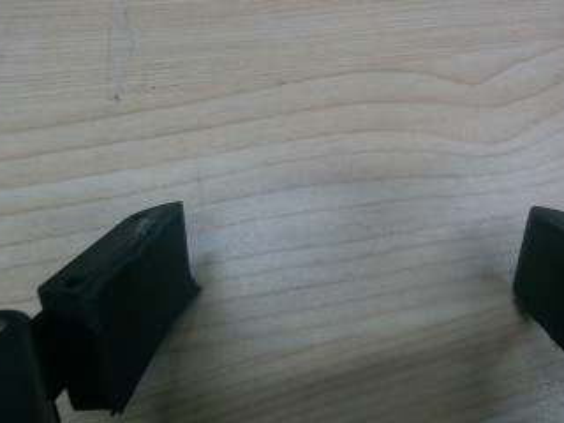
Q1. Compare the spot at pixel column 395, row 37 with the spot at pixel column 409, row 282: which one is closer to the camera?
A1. The spot at pixel column 409, row 282.

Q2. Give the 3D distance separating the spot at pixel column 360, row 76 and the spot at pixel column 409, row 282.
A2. 0.073 m.

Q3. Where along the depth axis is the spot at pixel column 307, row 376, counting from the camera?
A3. 0.090 m.

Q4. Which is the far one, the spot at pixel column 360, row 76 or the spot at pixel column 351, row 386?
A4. The spot at pixel column 360, row 76.

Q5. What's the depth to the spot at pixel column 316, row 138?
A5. 0.119 m.

